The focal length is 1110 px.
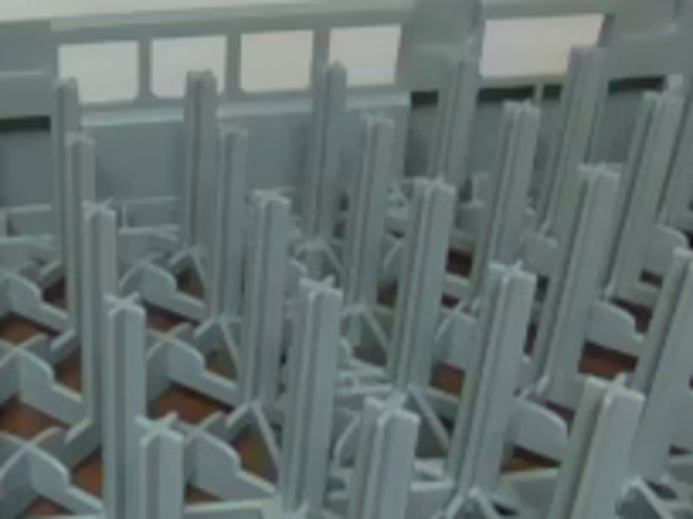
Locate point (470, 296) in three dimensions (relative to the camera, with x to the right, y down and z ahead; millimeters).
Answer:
(44, 14, 443)

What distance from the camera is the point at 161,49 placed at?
47.7 centimetres

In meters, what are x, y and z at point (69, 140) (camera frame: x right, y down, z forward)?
(-0.108, -0.047, 0.424)

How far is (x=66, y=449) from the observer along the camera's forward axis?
347 millimetres

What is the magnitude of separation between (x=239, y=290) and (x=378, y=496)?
0.175 meters

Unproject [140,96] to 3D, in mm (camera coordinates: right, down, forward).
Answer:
(-90, -71, 477)

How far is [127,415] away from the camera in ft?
0.984

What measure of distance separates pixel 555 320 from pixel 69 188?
0.185 metres

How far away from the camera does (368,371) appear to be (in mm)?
403

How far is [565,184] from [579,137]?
0.021 meters

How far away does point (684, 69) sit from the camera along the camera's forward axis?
53.6 cm

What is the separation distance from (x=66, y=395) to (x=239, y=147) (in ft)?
0.392

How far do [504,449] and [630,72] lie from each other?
0.225m

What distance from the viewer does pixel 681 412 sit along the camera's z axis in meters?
0.382

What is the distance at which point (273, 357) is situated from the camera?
1.248 ft

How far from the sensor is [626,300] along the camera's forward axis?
1.529 ft

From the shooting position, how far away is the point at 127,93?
47.6 centimetres
